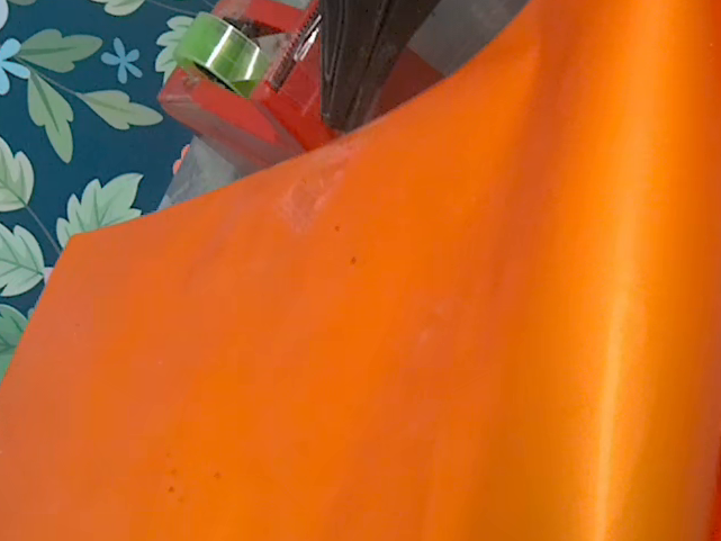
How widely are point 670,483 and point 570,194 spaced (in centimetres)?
3.3

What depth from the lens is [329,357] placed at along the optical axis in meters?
0.12

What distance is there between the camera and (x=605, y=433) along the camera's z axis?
7.4 cm

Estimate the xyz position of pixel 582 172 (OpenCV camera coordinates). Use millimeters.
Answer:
(26, -10, 87)

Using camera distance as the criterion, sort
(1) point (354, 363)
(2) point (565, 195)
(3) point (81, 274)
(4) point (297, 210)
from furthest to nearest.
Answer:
(3) point (81, 274) → (4) point (297, 210) → (1) point (354, 363) → (2) point (565, 195)

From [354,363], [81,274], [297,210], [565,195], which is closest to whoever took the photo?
[565,195]

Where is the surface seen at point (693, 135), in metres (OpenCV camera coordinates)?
(0.038, -0.014, 0.083)

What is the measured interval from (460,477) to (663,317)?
29mm

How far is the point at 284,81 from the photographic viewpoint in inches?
10.56

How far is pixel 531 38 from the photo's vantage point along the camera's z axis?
0.12 m

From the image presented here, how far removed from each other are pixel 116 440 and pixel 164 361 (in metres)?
0.02

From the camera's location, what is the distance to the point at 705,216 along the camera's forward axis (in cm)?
8.1

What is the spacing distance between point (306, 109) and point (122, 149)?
36.0 centimetres

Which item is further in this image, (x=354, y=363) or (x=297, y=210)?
(x=297, y=210)

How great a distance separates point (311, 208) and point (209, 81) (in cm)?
19.1

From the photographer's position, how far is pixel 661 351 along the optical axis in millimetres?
76

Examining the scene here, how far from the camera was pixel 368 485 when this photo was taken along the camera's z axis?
0.328 ft

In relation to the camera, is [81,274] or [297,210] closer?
[297,210]

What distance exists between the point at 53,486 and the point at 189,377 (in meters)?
0.05

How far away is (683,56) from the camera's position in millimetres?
86

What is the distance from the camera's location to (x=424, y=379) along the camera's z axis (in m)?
0.10

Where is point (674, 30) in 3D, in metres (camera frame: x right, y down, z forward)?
(0.037, -0.026, 0.087)
